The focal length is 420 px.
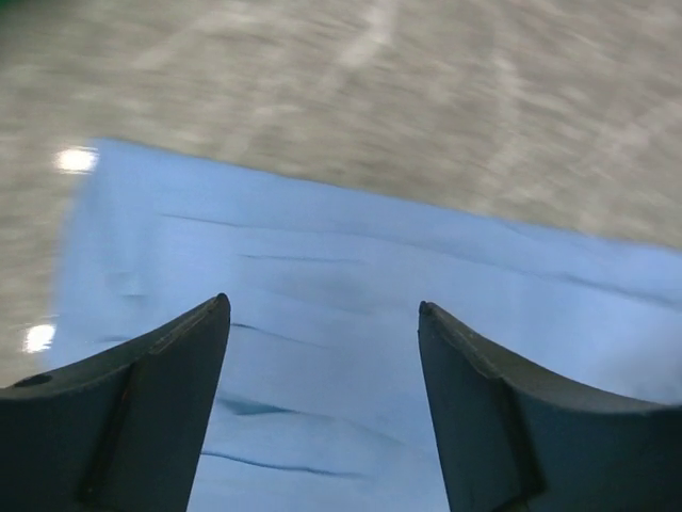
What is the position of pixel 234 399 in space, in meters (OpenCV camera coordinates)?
(-0.075, 0.101, 0.298)

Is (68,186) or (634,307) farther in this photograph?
(634,307)

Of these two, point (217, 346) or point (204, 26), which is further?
point (204, 26)

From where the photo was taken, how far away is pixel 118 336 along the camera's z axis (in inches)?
10.87

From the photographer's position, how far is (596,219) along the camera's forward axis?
0.378 m

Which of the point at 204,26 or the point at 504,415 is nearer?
the point at 504,415

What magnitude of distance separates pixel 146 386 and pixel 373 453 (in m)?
0.283

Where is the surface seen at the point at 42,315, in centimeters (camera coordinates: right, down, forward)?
(-19.7, 3.7, 27.3)

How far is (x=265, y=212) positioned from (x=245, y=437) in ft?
0.538

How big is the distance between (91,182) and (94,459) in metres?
0.257

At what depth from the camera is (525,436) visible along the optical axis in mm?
63

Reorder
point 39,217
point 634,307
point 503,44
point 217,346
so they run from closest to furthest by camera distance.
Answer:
point 217,346, point 39,217, point 503,44, point 634,307

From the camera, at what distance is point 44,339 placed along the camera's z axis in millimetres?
273

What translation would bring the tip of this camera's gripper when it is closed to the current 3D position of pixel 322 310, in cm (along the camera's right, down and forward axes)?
(-0.7, 2.1, 16.3)

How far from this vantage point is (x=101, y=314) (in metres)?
0.275

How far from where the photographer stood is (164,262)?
0.284 m

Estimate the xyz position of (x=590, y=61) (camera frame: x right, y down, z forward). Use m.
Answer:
(0.226, -0.177, 0.370)

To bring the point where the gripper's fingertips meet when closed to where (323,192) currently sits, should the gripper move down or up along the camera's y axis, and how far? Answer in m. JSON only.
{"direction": "up", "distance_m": 0.067}

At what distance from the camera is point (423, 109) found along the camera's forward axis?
13.10 inches

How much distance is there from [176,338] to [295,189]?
216mm

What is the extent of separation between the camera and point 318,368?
31.1cm

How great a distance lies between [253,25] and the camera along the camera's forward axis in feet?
0.978

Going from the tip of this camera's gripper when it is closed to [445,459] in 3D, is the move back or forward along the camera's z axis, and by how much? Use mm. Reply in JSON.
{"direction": "back", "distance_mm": 38}

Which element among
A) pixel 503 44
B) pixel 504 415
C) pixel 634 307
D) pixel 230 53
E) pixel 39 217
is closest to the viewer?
pixel 504 415

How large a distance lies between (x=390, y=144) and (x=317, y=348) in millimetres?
167

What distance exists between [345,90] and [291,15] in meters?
0.066

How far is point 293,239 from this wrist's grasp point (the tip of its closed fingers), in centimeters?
16.0
